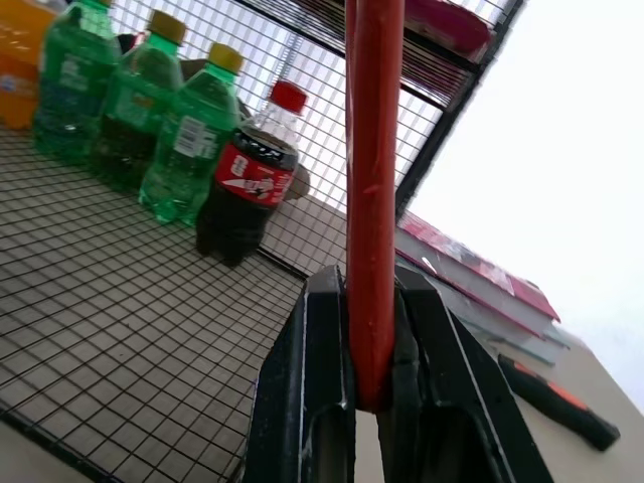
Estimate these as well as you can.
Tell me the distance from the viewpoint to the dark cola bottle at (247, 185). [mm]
305 mm.
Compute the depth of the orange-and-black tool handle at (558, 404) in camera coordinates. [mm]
389 mm.
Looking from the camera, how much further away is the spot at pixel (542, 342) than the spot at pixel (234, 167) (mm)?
192 mm.
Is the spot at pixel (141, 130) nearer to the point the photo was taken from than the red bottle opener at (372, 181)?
No.
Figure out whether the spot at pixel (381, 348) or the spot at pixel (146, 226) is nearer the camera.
The spot at pixel (381, 348).
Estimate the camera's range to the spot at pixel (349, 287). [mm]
63 mm.
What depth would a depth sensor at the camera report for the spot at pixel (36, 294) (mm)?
220 mm.
